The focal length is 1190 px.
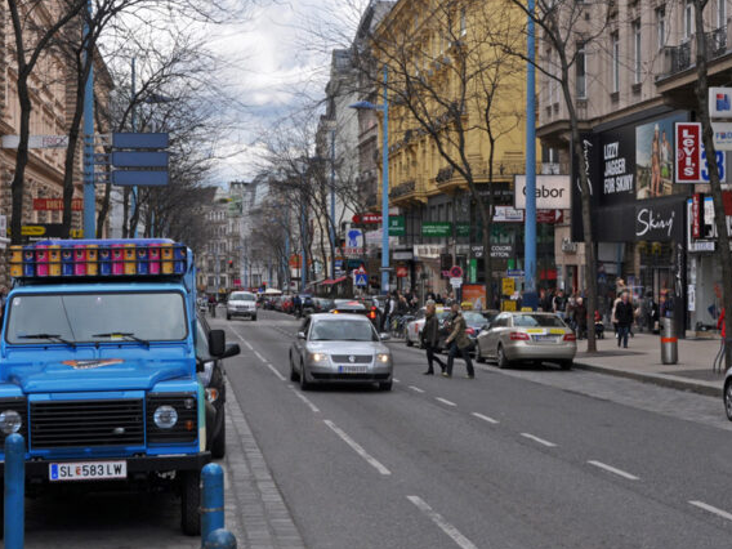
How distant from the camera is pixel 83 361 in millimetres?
9960

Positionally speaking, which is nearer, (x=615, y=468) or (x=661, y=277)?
(x=615, y=468)

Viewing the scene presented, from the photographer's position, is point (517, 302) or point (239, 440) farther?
point (517, 302)

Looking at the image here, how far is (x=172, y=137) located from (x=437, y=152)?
25.6 m

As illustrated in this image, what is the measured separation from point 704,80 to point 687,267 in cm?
1575

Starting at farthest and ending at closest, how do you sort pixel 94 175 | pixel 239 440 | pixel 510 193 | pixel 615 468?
pixel 510 193
pixel 94 175
pixel 239 440
pixel 615 468

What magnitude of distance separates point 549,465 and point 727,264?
478 inches

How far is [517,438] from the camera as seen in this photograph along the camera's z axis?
15597mm

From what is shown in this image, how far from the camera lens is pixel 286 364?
31338mm

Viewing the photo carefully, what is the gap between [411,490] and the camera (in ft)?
37.4

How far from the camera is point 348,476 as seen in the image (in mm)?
12323

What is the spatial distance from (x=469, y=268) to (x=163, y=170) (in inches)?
1543

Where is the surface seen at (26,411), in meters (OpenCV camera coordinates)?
(-2.53, 1.02, 8.95)

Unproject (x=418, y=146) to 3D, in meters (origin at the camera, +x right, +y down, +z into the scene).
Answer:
(3.24, -7.95, 73.58)

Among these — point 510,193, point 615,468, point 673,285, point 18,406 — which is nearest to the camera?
point 18,406

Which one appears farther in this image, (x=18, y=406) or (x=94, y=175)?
(x=94, y=175)

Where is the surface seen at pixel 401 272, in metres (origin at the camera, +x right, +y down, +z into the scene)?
(1.99, -0.11, 66.54)

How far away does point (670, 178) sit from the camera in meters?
38.8

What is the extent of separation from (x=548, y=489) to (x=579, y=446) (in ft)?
11.4

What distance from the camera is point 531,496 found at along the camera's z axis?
1103 centimetres

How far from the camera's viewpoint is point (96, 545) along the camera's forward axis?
29.5ft

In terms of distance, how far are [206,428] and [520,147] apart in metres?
52.7

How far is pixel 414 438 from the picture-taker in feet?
51.1
